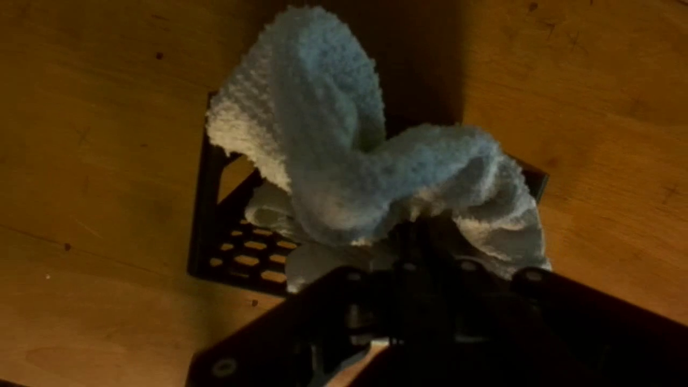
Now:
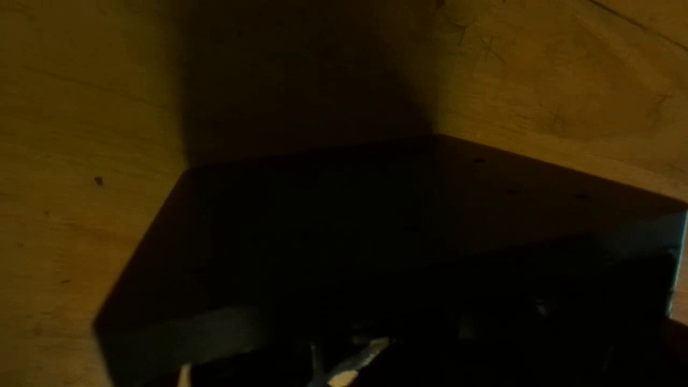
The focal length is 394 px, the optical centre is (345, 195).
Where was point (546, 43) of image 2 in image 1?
[630, 38]
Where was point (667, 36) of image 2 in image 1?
out of view
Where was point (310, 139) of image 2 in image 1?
[420, 110]
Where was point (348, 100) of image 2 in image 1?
[451, 82]
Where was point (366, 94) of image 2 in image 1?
[466, 77]
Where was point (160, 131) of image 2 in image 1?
hidden
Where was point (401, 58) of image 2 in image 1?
[497, 50]
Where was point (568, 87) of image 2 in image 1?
[652, 76]
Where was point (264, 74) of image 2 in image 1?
[391, 61]
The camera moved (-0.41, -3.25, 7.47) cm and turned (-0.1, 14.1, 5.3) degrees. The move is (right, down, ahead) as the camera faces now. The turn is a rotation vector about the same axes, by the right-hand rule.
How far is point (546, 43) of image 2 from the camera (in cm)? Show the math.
Match in image 1: (630, 38)
Lens distortion: small
With the camera's turn undone = (630, 38) rotated by (0.1, -14.1, -5.3) degrees = (490, 38)
Parallax in x = 490 - 546 = -56 px
Pixels from centre = 490 - 345 = 145 px
Depth = (focal length × move right - pixels from centre × move ahead) / parallax = (394 × (-0.41) - 145 × 7.47) / (-56) = (-161.54 - 1083.15) / (-56) = -1244.69 / (-56) = 22.2 cm
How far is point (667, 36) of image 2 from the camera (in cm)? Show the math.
Match in image 1: out of view, so can't triangulate
Depth ≈ 23.5 cm
